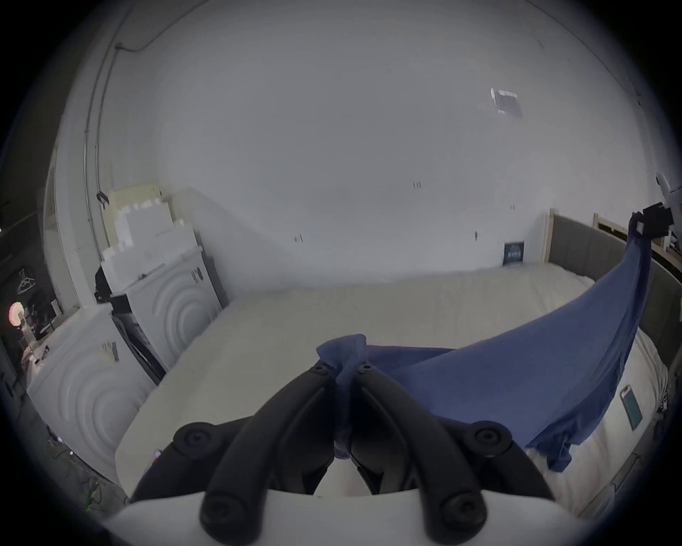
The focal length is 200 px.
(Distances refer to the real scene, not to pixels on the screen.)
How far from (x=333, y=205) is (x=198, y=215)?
2.862 feet

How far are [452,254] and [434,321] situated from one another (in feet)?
1.729

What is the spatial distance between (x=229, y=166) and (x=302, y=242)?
24.48 inches

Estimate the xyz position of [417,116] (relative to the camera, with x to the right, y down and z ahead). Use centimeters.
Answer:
(37.5, -77.0, 74.7)

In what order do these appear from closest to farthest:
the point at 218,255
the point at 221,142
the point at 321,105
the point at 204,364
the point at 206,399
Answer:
the point at 206,399 < the point at 204,364 < the point at 321,105 < the point at 221,142 < the point at 218,255

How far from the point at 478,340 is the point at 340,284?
768mm

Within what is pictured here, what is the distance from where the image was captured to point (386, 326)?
2.254 ft

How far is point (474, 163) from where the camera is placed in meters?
0.805

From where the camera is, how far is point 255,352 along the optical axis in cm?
64.5

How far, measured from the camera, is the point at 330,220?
1.004 m

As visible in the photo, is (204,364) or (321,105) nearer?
(204,364)

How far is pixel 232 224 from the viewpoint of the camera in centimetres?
105.5

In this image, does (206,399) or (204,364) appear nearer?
(206,399)

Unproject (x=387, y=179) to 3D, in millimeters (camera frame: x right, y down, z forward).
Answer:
(225, -459, 899)

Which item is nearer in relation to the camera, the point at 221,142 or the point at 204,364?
the point at 204,364

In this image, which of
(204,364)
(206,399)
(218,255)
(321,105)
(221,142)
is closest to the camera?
(206,399)

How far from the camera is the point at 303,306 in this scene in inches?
34.92

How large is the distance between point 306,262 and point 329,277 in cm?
15.4

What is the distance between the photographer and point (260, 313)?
88.7cm

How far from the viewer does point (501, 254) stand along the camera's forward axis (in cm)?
97.2

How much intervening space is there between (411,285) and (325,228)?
515 mm

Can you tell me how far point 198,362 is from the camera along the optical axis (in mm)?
602

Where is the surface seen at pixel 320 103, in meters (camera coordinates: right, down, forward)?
(-0.099, -0.835, 0.763)
